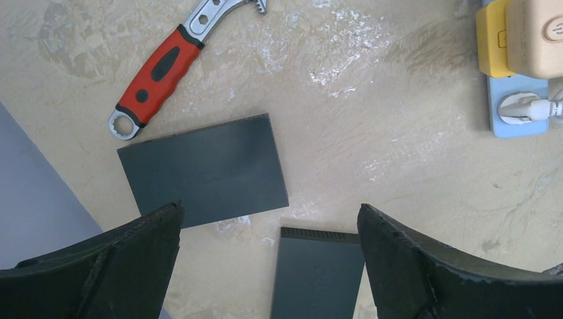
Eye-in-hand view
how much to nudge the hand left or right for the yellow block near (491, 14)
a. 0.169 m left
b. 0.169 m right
b
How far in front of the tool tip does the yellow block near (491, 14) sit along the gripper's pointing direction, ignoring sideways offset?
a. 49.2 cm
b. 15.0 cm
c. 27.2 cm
b
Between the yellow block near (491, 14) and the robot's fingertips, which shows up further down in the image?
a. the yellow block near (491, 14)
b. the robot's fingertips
b
